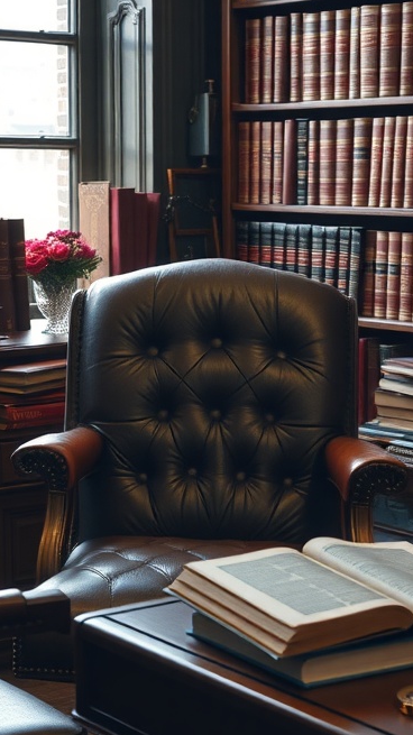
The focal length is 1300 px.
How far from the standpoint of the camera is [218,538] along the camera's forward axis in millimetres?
2774

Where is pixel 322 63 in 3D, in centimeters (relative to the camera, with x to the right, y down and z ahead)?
(33, -86, 370)

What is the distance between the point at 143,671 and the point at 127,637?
0.15ft

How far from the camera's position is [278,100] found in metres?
3.83

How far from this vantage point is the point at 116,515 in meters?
2.75

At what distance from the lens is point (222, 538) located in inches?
109

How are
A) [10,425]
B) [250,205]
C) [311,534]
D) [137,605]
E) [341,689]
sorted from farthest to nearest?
[250,205] > [10,425] > [311,534] > [137,605] > [341,689]

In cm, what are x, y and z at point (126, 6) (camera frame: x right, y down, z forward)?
(-24, -110, 397)

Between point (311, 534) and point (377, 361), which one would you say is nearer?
point (311, 534)

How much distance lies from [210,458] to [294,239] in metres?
1.21

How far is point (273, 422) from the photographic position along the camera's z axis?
9.19ft

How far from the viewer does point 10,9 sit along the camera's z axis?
3905 millimetres

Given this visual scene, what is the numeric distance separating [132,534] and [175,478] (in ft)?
0.50

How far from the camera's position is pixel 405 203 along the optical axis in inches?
139

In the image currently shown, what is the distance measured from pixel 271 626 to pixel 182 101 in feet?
9.37

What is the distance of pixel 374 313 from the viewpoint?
12.0ft

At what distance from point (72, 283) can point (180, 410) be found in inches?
35.4

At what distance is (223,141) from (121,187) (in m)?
0.35

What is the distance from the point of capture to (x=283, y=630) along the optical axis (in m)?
1.37

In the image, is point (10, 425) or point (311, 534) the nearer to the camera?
point (311, 534)

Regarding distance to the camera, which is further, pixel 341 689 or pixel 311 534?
pixel 311 534

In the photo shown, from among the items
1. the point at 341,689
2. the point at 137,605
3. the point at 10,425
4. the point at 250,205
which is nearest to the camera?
the point at 341,689

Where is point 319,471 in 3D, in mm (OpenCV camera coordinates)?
(238, 220, 2753)
